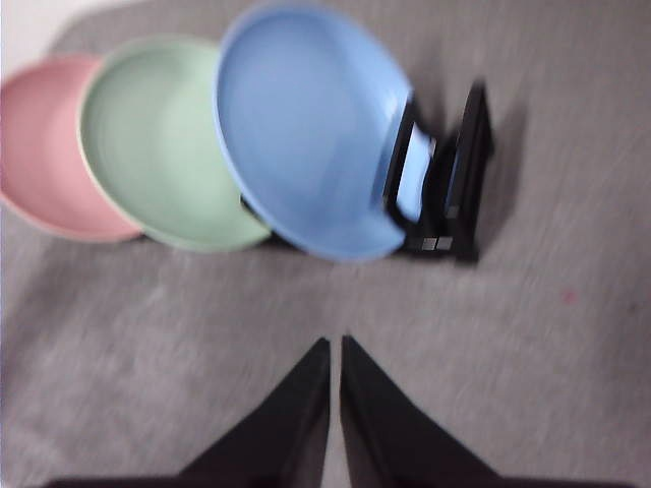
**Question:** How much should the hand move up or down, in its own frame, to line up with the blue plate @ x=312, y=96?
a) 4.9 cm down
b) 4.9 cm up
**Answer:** b

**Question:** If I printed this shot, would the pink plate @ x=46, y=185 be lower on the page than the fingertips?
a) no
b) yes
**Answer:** a

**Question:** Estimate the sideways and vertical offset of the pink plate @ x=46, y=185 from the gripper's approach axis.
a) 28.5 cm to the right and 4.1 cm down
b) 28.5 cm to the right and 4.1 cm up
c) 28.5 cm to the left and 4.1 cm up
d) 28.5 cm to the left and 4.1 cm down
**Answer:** d

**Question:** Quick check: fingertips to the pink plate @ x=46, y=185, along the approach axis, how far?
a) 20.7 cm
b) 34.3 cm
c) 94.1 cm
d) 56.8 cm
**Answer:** b

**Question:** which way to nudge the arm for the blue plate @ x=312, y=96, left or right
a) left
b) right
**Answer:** a

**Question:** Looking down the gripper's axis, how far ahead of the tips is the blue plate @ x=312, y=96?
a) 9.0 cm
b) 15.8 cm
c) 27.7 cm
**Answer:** c

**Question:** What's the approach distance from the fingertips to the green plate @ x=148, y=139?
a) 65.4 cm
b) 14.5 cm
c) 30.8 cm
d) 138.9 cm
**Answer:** c

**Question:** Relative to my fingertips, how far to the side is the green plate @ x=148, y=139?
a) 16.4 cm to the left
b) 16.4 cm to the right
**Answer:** a

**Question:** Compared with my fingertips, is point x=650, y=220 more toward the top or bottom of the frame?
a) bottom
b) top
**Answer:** b

